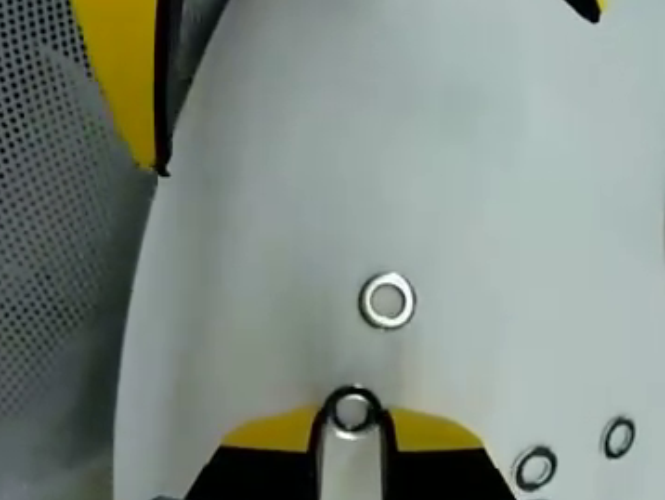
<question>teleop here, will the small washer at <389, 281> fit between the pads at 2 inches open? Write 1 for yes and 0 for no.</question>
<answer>1</answer>
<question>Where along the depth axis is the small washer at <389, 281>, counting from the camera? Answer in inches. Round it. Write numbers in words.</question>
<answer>Five inches.</answer>
